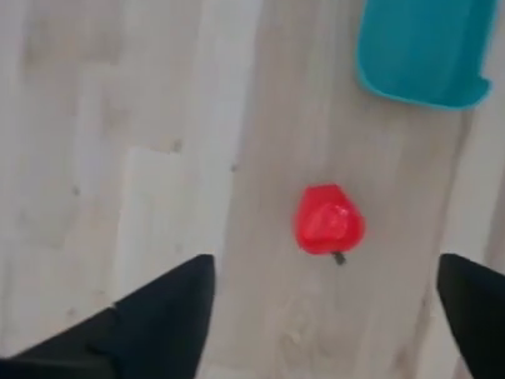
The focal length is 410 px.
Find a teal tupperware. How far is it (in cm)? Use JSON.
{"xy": [430, 13], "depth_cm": 33.1}
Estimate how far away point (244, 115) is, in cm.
33.9
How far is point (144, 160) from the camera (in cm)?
34.0
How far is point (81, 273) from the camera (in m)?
0.35
